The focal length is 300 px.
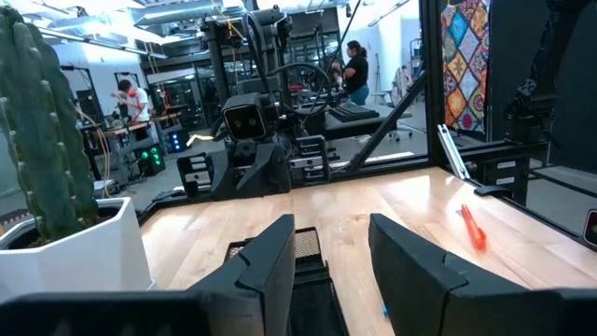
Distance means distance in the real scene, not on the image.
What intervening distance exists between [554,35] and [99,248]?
949mm

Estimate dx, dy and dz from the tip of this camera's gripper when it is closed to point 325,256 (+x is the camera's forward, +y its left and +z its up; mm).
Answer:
(344, -26, -108)

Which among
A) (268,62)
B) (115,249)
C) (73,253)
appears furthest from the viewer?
(268,62)

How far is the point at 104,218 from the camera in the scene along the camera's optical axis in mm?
382

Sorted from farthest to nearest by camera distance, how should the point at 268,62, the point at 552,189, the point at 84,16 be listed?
the point at 84,16, the point at 552,189, the point at 268,62

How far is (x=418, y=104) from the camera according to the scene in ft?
2.697

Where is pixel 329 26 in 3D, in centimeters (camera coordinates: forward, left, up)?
(417.7, -39.8, 201.0)

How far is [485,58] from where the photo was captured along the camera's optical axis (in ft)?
10.775

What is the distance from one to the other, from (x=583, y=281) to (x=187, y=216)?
26.51 inches

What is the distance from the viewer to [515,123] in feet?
2.583

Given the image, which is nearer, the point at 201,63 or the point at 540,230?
the point at 540,230

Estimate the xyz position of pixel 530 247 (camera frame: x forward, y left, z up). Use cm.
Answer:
(38.9, -29.9, -9.9)

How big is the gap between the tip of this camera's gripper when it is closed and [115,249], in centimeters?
32.8

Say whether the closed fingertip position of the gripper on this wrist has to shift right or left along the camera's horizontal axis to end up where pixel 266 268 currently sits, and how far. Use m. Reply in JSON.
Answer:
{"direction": "left", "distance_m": 0.018}

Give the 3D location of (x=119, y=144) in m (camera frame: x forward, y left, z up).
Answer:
(4.136, 2.498, 0.375)

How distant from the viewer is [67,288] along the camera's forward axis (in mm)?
312

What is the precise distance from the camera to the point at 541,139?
2.514 feet

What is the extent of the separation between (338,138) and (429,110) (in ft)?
1.668

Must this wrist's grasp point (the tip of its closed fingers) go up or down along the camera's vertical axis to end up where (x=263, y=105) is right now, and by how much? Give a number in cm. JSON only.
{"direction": "up", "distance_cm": 10.3}

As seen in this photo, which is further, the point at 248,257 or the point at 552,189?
the point at 552,189

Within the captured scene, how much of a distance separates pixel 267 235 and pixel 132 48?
5.595 metres

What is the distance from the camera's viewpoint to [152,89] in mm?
4796

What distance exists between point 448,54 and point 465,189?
370.5 centimetres

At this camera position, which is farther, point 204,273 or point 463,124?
point 463,124

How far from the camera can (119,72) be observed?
4648 millimetres

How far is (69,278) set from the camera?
31.0cm

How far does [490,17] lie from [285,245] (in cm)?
400.5
